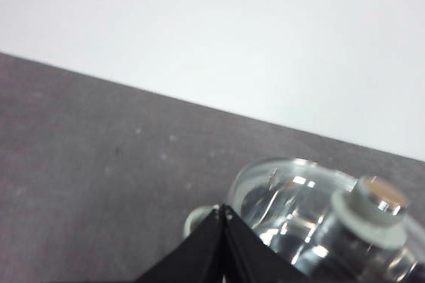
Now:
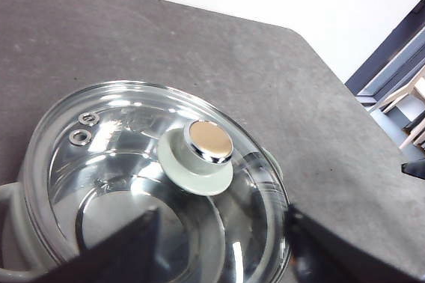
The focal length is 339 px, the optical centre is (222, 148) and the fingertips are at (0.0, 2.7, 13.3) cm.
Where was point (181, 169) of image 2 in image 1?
[357, 217]
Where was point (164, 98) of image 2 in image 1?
[333, 181]
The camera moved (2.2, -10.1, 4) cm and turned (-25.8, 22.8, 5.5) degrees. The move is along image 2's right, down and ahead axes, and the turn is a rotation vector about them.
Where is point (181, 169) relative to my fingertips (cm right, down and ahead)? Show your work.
Match in image 1: (357, 217)
Lens distortion: small
Without the rotation = (357, 217) rotated by (25.8, -22.8, -5.5) degrees = (213, 54)
Disparity in y = 54 - 169 = -115 px
Pixels from centre = 54 - 148 = -94 px
Depth = (focal length * move down - pixels from centre * move ahead) / disparity = (339 * (-10.1) - (-94) * 4) / (-115) = (-3423.9 - (-376)) / (-115) = -3047.9 / (-115) = 26.5 cm
Right of the camera = (x - centre x) * depth / focal length = (181 - 222) * 26.5 / 339 = -3.2 cm
Down from the camera = (y - centre y) * depth / focal length = (169 - 148) * 26.5 / 339 = 1.6 cm
Offset = (right, down, depth) - fingertips = (-3.2, 1.6, 26.5) - (0.0, 2.7, 13.3) = (-3.2, -1.1, 13.2) cm
Would the fingertips close on that exact spot? no
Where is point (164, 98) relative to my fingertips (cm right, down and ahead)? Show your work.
Match in image 1: (333, 181)
Lens distortion: small
Without the rotation = (333, 181) rotated by (25.8, -22.8, -5.5) degrees = (190, 19)
Disparity in y = 19 - 98 = -79 px
Pixels from centre = 19 - 148 = -129 px
Depth = (focal length * move down - pixels from centre * move ahead) / disparity = (339 * (-10.1) - (-129) * 4) / (-79) = (-3423.9 - (-516)) / (-79) = -2907.9 / (-79) = 36.8 cm
Right of the camera = (x - centre x) * depth / focal length = (164 - 222) * 36.8 / 339 = -6.3 cm
Down from the camera = (y - centre y) * depth / focal length = (98 - 148) * 36.8 / 339 = -5.4 cm
Offset = (right, down, depth) - fingertips = (-6.3, -5.4, 36.8) - (0.0, 2.7, 13.3) = (-6.3, -8.1, 23.5) cm
Would the fingertips close on that exact spot? no
